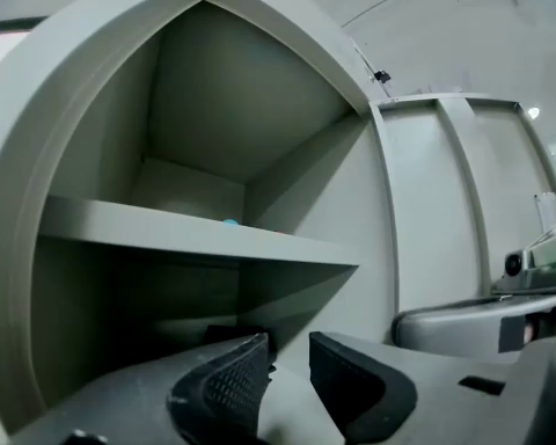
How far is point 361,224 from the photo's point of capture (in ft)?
0.711

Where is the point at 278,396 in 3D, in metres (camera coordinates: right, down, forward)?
(-0.002, 0.246, 0.176)

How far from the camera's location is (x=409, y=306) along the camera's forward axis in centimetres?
14.8

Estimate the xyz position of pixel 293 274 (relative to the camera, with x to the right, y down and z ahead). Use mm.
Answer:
(28, 92, 300)

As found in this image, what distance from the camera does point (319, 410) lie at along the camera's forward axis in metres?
0.143

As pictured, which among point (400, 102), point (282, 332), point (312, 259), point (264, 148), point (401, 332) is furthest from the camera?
point (264, 148)

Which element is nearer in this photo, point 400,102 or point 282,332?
point 400,102

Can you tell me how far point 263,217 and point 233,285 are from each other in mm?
206

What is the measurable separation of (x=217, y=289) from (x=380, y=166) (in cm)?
44.3

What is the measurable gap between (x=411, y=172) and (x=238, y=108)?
10.54 inches

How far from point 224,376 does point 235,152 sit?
402 millimetres

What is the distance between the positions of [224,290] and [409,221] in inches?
17.19

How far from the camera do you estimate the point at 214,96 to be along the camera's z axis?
236 mm

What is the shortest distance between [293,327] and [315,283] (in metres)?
0.095

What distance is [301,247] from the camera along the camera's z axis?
5.79 inches

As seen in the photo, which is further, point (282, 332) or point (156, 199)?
point (156, 199)

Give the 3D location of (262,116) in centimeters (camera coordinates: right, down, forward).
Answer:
(-2.7, -17.9, 27.8)

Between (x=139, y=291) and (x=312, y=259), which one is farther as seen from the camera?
(x=139, y=291)

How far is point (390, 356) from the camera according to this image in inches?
2.19

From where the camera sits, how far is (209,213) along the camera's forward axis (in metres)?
0.460

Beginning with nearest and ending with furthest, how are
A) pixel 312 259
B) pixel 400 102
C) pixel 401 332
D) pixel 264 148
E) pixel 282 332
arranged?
pixel 401 332 → pixel 312 259 → pixel 400 102 → pixel 282 332 → pixel 264 148

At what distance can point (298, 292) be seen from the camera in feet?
0.922

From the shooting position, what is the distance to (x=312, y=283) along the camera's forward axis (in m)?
0.261
